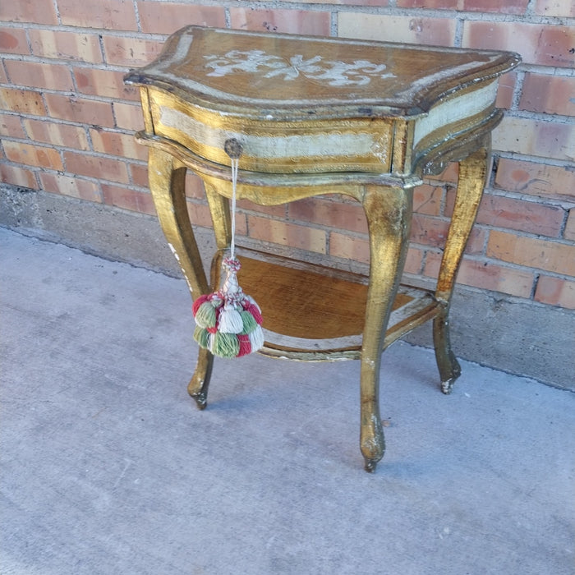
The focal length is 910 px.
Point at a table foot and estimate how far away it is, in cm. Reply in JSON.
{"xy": [444, 353], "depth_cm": 156.9}
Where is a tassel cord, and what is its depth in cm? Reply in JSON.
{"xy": [233, 205], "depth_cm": 120.9}
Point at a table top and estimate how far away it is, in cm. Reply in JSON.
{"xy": [314, 72], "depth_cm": 124.4}
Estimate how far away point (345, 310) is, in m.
1.485
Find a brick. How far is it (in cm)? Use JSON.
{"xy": [397, 28], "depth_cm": 145.3}
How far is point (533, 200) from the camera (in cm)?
149.1
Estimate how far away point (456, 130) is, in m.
1.240
